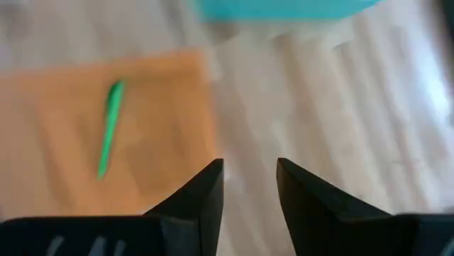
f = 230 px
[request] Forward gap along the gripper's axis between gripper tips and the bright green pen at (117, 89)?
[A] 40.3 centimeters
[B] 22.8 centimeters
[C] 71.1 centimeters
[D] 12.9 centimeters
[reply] B
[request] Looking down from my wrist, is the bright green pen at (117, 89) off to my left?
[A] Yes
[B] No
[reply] A
